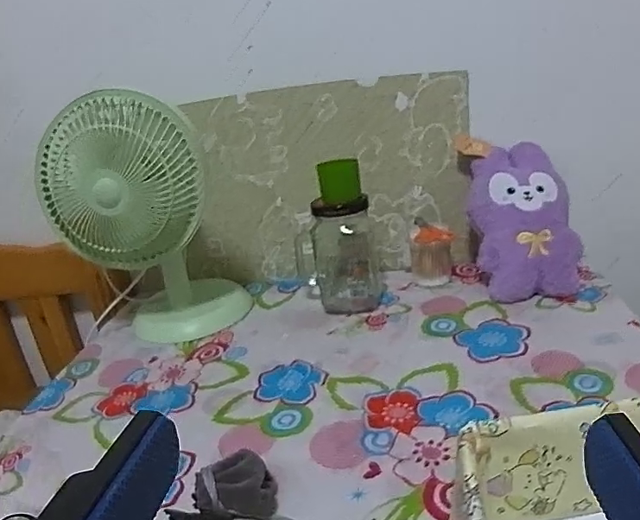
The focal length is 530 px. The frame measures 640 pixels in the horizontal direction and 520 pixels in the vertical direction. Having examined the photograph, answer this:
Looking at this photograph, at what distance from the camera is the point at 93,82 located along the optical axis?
0.76m

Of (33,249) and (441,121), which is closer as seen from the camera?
(441,121)

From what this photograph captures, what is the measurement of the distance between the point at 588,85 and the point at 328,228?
0.43m

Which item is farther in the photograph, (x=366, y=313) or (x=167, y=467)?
(x=366, y=313)

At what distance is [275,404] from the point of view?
509mm

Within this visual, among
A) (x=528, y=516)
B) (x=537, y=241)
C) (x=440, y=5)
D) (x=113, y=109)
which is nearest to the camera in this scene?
(x=528, y=516)

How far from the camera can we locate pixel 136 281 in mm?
861

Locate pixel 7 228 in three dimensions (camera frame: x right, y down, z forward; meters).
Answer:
(-0.577, -0.059, 0.856)

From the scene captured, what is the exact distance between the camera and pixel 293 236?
0.81 metres

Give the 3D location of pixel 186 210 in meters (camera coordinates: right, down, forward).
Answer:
(-0.153, -0.057, 0.598)

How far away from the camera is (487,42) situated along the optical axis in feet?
2.21

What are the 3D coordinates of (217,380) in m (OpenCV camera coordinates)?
(-0.114, 0.131, 0.568)

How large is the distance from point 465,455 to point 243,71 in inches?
24.92

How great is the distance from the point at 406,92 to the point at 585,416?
556mm

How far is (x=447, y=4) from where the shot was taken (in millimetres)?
664

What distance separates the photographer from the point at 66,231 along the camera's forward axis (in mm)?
608

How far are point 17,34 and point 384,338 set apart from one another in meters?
0.77

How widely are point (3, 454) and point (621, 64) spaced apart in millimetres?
936

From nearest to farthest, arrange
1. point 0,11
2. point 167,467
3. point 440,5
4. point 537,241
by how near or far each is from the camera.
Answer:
point 167,467
point 537,241
point 440,5
point 0,11

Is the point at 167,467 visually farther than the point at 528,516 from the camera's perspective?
No

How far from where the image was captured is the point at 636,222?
725 millimetres

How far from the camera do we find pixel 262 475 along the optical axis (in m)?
0.36

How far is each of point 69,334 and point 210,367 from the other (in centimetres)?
43.7
